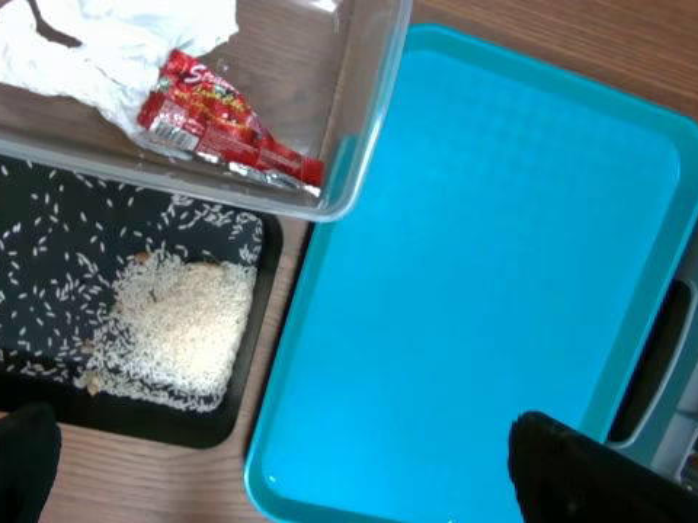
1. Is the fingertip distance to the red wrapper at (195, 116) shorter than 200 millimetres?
No.
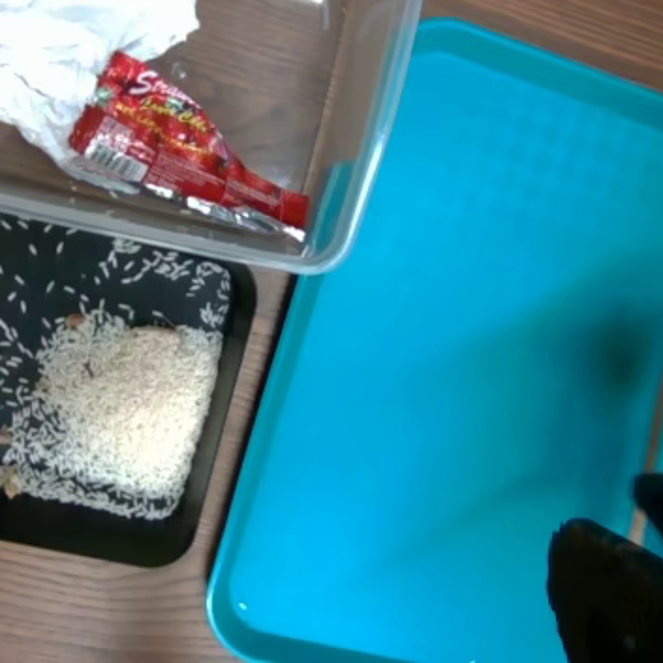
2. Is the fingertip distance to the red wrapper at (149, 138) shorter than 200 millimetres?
No.
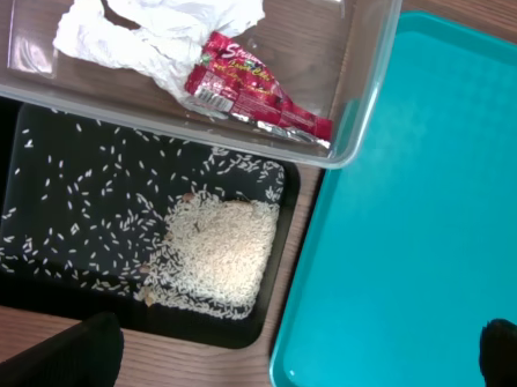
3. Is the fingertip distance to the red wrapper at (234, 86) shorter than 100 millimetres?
No.
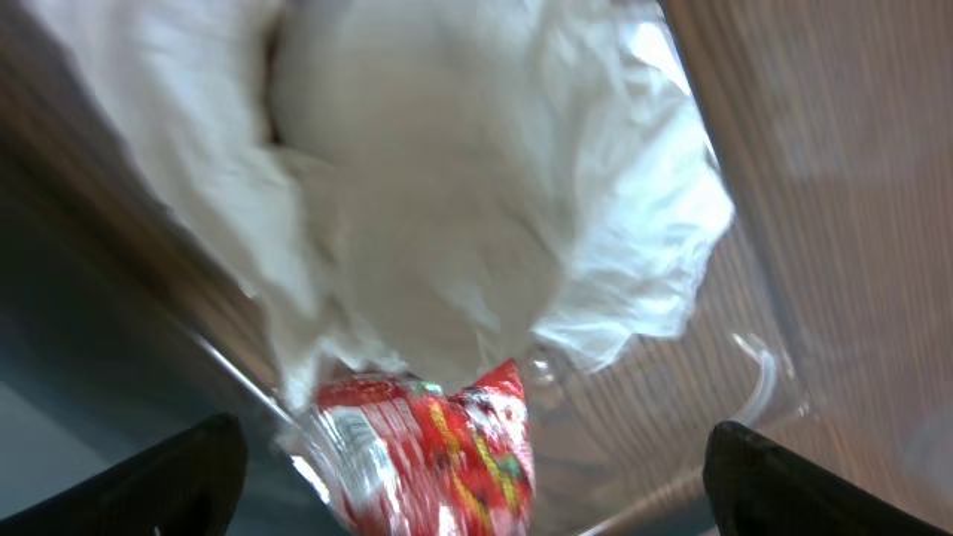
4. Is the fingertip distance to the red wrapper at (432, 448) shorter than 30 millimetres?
No.
